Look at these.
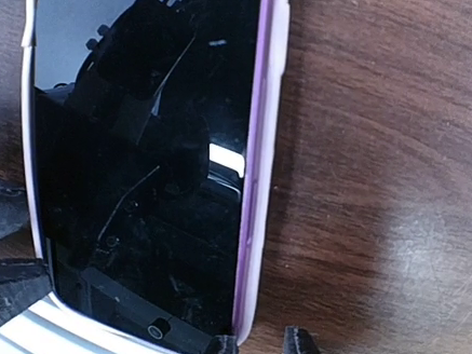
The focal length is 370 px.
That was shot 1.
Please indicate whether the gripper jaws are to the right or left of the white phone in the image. right
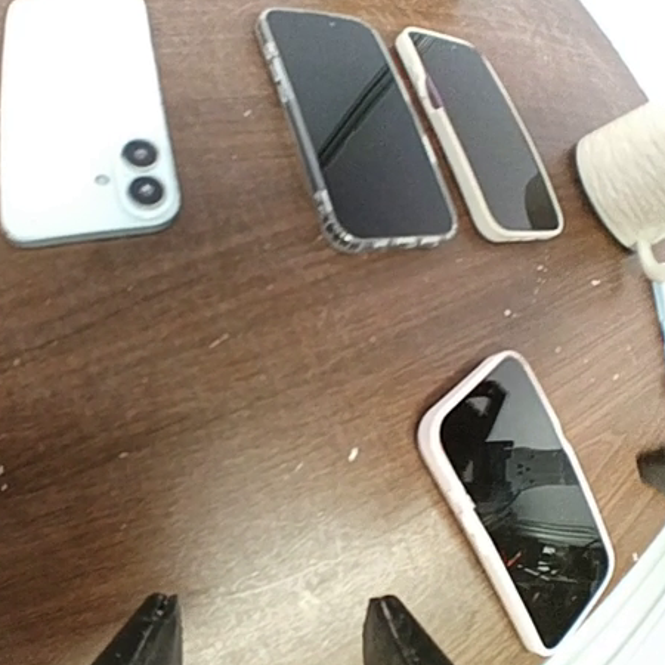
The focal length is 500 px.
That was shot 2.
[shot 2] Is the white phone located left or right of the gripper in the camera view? right
